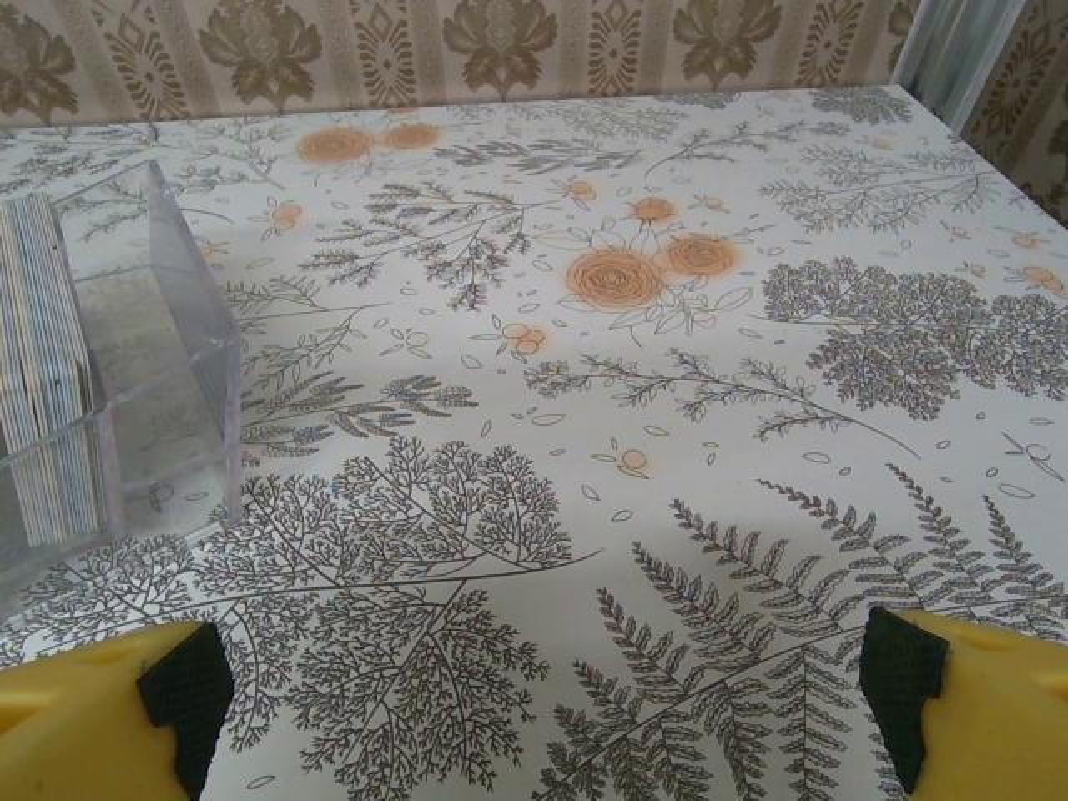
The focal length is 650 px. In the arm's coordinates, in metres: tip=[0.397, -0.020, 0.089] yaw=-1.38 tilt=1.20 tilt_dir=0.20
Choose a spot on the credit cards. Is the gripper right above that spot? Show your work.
Credit cards: at (40, 371)
Going straight down, the gripper lands at: (548, 783)
Error right in the picture ≈ -0.108 m
Error up in the picture ≈ 0.063 m
Picture right, in the arm's axes = (cos(yaw), sin(yaw)) = (cos(-1.38), sin(-1.38)) = (0.190, -0.982)
Picture up, in the arm's axes = (-sin(yaw), cos(yaw)) = (0.982, 0.190)
Move = error right × picture right + error up × picture up = -0.108 × (0.190, -0.982) + 0.063 × (0.982, 0.190) = (0.041, 0.118) m
Target = tip + move = (0.397, -0.020) + (0.041, 0.118) = (0.438, 0.098) m
Distance to move = √(0.041² + 0.118²) = 0.125 m
Lined up (within 0.02 m)? 0.125 ≥ 0.02, so no
